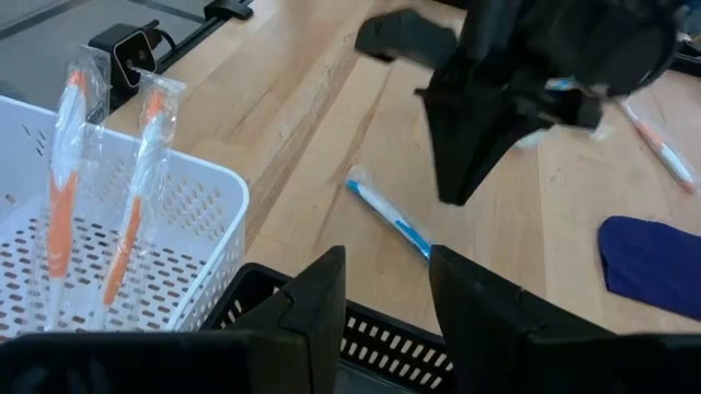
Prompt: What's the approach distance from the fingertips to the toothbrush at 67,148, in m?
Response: roughly 0.096 meters

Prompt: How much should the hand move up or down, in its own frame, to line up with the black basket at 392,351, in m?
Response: 0.104 meters down

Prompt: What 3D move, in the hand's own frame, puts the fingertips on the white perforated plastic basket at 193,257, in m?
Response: 0.125 meters to the left, 0.074 meters down and 0.127 meters forward

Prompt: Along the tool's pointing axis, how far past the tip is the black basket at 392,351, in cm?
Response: roughly 6.9 centimeters

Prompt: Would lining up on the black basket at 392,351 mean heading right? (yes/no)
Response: yes

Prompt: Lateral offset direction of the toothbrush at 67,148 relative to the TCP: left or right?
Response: left

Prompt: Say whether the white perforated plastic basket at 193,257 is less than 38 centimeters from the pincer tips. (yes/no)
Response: yes

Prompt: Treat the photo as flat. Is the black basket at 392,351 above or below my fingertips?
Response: below

